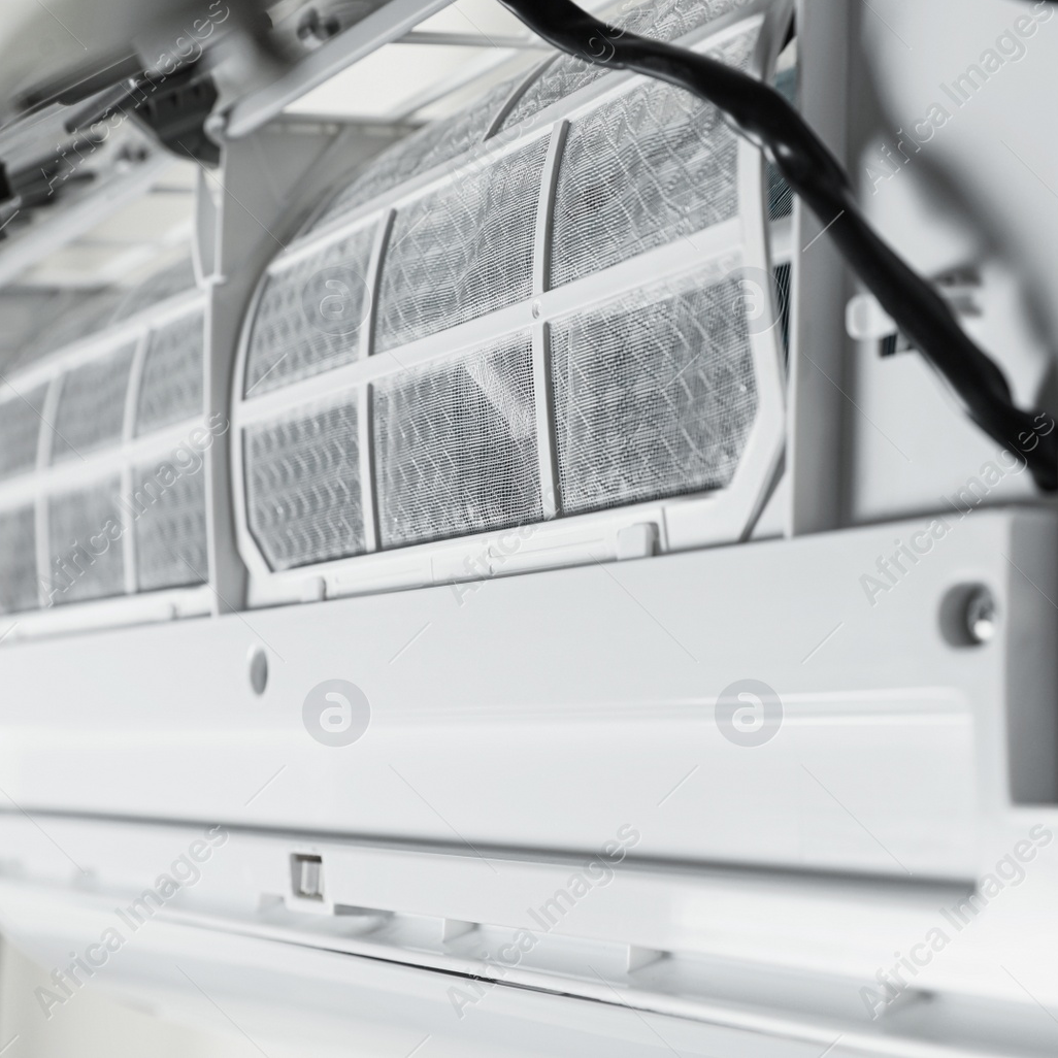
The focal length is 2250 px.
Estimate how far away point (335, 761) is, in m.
0.964
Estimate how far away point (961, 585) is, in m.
0.687
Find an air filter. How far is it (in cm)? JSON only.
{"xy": [94, 468], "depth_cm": 118.0}
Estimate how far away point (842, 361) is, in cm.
75.5
